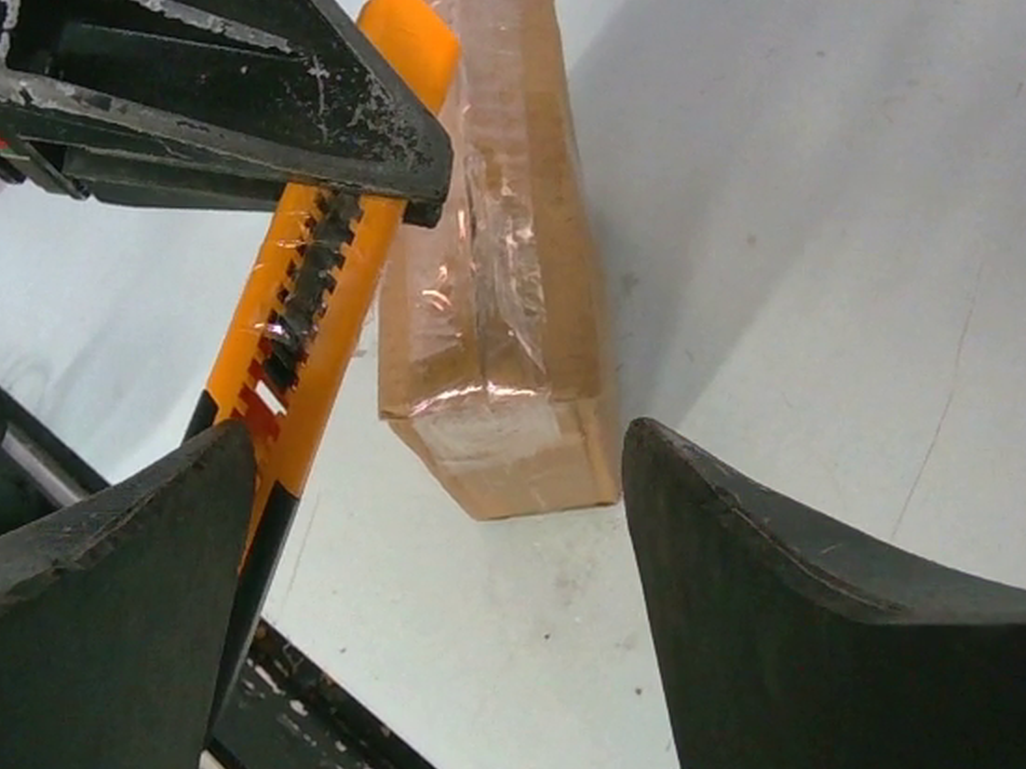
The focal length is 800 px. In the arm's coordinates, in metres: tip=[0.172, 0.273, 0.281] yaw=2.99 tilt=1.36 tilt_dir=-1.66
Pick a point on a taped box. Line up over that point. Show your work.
Taped box: at (494, 362)
Going straight down, the gripper lands at: (626, 627)
Offset right in the picture ≈ -0.014 m
Offset up in the picture ≈ 0.065 m
Picture right, in the arm's axes = (cos(yaw), sin(yaw)) = (cos(2.99), sin(2.99)) = (-0.989, 0.151)
Picture up, in the arm's axes = (-sin(yaw), cos(yaw)) = (-0.151, -0.989)
Move = offset right × picture right + offset up × picture up = -0.014 × (-0.989, 0.151) + 0.065 × (-0.151, -0.989) = (0.004, -0.066) m
New position = tip + move = (0.172, 0.273) + (0.004, -0.066) = (0.176, 0.207) m
Distance to move = √(0.004² + (-0.066)²) = 0.066 m
Lined up already (within 0.02 m)? 0.066 ≥ 0.02, so no
